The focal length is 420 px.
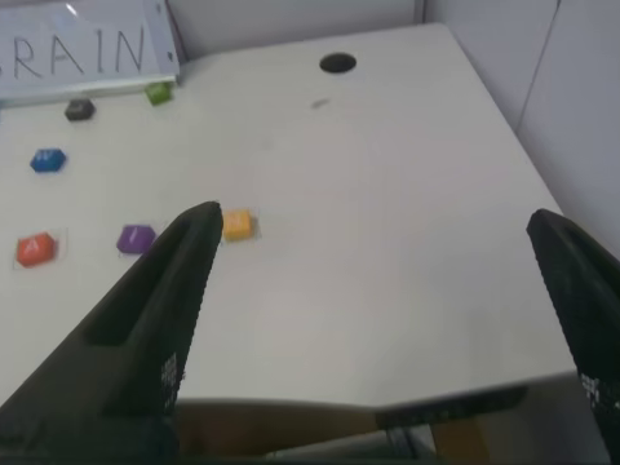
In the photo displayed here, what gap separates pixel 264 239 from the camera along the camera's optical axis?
470 millimetres

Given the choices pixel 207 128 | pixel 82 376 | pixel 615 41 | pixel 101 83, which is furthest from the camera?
pixel 101 83

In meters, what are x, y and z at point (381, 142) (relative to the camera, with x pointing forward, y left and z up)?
(0.545, -0.095, 0.117)

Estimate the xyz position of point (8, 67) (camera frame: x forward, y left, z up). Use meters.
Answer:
(0.660, 0.449, 0.246)

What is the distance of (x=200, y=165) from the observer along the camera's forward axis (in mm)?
553

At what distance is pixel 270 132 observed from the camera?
1.902ft

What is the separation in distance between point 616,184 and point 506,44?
0.829ft

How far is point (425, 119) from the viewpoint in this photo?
56.2cm

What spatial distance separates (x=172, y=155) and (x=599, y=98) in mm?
499

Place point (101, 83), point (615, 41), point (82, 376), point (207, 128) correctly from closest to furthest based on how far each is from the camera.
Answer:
1. point (82, 376)
2. point (615, 41)
3. point (207, 128)
4. point (101, 83)

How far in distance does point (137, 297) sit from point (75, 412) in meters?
0.027

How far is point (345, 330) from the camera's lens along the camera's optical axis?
39.3 centimetres

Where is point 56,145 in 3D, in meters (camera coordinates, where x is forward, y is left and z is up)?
(0.612, 0.353, 0.122)

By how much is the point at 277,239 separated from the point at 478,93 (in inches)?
14.37

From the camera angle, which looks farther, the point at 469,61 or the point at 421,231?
the point at 469,61

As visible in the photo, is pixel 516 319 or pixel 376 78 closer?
pixel 516 319

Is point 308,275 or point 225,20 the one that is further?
point 225,20

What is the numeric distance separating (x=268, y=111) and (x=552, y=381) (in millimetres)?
481

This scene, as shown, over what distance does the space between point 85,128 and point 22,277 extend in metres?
0.249

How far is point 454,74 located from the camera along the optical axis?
0.619 m

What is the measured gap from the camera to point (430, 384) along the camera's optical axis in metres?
0.352

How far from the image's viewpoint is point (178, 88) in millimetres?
662

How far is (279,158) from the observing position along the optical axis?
54.6 centimetres
